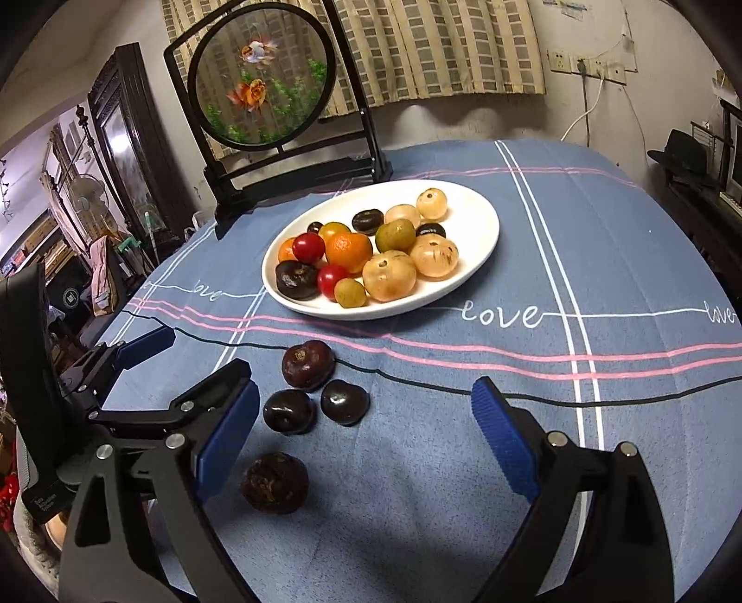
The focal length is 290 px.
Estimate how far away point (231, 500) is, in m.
0.146
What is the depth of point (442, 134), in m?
0.913
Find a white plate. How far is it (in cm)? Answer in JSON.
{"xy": [470, 222], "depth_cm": 28.6}
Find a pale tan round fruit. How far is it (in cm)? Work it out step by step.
Position in the image: (390, 273)
Edge pixels: (363, 283), (415, 268)
Apparent size = sqrt((415 - 363)^2 + (283 - 268)^2) = 54 px
True size: about 4.4 cm
Depth = focal length * true size / apparent size = 290 * 4.4 / 54 = 23.6 cm
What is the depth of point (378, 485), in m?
0.140
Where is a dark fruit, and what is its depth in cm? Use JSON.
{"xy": [277, 482], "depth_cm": 13.9}
